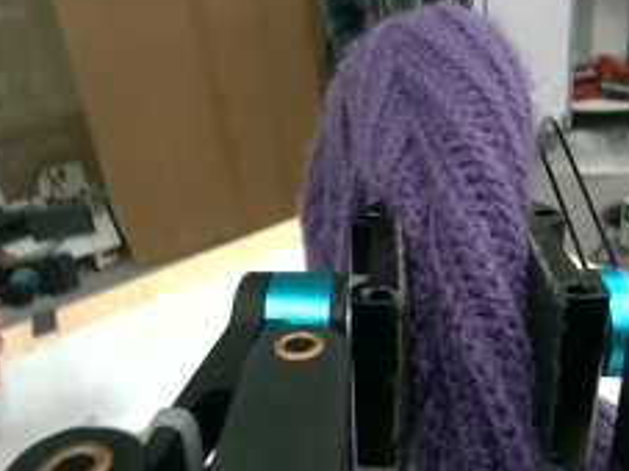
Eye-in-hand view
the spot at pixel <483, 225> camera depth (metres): 0.09
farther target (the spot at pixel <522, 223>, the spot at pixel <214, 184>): spot at pixel <214, 184>
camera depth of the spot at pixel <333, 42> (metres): 1.94
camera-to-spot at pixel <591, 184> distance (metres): 2.18
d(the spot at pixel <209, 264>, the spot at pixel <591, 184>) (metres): 1.92
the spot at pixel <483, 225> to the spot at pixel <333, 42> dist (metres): 1.95
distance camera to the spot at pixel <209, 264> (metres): 0.67
